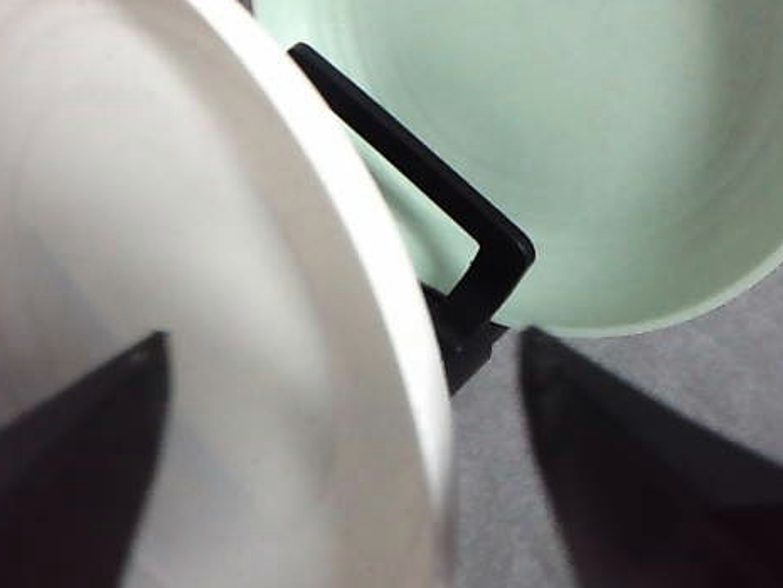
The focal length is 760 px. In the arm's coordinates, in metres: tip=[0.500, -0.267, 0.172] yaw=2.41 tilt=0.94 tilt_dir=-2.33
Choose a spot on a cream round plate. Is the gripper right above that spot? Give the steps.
Cream round plate: at (115, 233)
Where the gripper would land: (343, 357)
Gap right in the picture ≈ -0.055 m
Gap up in the picture ≈ 0.046 m
Picture right, in the arm's axes = (cos(yaw), sin(yaw)) = (cos(2.41), sin(2.41)) = (-0.744, 0.668)
Picture up, in the arm's axes = (-sin(yaw), cos(yaw)) = (-0.668, -0.744)
Move = gap right × picture right + gap up × picture up = -0.055 × (-0.744, 0.668) + 0.046 × (-0.668, -0.744) = (0.010, -0.071) m
Target = tip + move = (0.500, -0.267) + (0.010, -0.071) = (0.510, -0.338) m
Distance to move = √(0.010² + (-0.071)²) = 0.072 m
Lined up (within 0.02 m)? 0.072 ≥ 0.02, so no
